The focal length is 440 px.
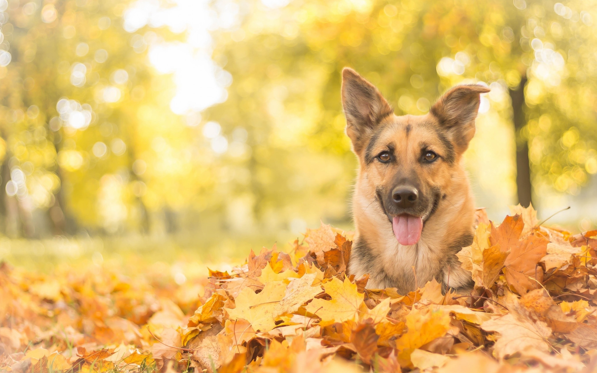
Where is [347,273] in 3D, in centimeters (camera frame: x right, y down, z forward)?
(35, 63, 318)

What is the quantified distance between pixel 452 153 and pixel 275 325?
2.00 metres

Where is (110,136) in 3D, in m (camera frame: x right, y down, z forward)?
(-9.38, -2.51, 21.99)

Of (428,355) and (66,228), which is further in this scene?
(66,228)

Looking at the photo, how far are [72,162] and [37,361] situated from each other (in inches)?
927

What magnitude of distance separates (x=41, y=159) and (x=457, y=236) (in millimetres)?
23197

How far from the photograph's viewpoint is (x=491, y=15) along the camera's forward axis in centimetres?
987

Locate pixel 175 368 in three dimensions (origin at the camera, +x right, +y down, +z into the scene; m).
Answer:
(-0.73, 1.08, 2.62)

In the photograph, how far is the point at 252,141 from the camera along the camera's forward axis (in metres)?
27.0

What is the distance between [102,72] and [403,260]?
18650 millimetres

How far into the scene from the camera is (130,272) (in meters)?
6.74

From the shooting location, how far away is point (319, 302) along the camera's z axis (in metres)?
2.33

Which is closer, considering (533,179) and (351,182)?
(351,182)

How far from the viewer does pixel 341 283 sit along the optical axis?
235cm

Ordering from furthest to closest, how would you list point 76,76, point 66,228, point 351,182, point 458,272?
point 66,228
point 76,76
point 351,182
point 458,272

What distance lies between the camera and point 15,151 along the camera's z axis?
62.3ft

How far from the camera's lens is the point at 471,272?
8.99 ft

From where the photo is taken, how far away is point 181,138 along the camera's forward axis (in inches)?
1008

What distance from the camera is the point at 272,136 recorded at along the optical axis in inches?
1066

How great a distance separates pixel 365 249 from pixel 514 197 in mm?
15699

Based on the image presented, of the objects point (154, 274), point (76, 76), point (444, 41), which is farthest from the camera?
point (76, 76)

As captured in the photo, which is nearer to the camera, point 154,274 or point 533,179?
point 154,274

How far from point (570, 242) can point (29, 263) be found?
7927 millimetres
